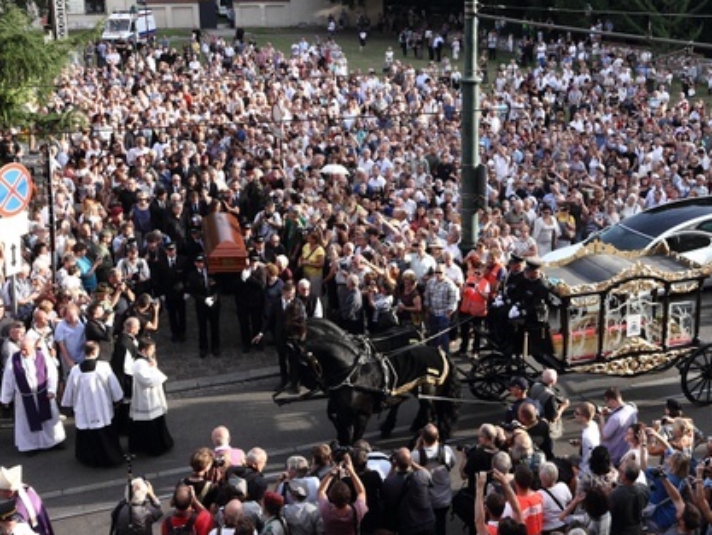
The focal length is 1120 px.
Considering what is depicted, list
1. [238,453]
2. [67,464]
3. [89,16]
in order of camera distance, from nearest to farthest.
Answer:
[238,453] → [67,464] → [89,16]

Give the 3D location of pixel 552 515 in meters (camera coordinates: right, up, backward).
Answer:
(1.57, -1.98, -8.90)

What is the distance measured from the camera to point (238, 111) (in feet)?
91.2

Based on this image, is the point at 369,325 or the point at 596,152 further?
the point at 596,152

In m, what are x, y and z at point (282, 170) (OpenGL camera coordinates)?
(-1.45, 1.94, -22.35)

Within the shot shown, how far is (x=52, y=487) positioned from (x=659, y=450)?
652cm

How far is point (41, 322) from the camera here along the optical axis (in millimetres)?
13260

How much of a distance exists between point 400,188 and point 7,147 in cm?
781

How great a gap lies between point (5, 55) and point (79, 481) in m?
10.2

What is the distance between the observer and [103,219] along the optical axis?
18240 millimetres

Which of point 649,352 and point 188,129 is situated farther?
point 188,129

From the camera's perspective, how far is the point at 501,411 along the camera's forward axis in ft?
44.4

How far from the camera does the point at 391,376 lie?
1196 cm

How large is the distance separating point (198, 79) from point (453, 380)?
22.5 m

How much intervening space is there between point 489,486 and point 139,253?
8887 mm

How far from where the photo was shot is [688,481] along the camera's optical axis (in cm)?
905

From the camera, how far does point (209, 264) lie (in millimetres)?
16712

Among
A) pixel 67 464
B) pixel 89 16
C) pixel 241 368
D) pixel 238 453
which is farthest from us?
pixel 89 16

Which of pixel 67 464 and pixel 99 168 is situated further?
pixel 99 168

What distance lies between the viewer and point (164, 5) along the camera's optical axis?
224 feet

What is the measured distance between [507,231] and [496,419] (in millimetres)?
4481

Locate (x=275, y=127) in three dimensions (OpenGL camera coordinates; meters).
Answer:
(-1.87, 3.28, -26.31)

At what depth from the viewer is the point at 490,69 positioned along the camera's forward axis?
44.8 meters
